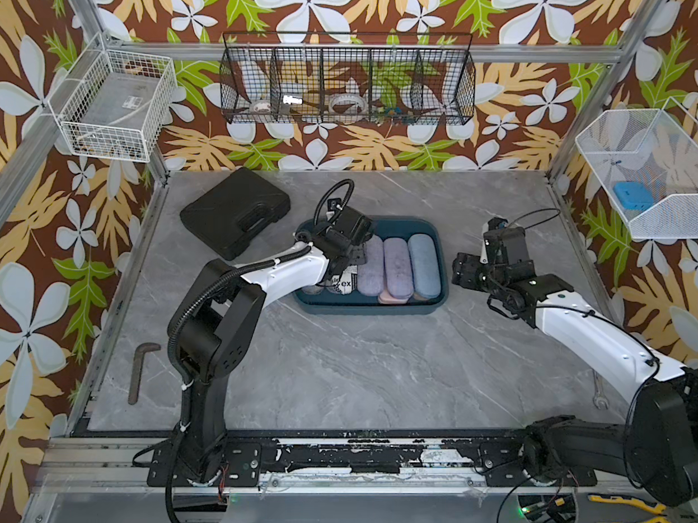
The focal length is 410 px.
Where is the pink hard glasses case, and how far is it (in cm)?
(385, 297), 93.5 cm
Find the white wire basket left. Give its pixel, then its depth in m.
(113, 104), 0.864 m
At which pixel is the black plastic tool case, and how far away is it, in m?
(234, 209), 1.070 m
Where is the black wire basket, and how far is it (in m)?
(275, 77), 0.978 m
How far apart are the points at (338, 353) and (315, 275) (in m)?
0.30
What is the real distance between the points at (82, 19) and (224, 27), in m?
0.29
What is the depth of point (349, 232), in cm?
74.8
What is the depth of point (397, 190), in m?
1.20
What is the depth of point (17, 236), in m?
0.70
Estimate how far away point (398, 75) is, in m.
0.98
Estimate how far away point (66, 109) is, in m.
0.77
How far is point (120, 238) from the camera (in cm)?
105.2
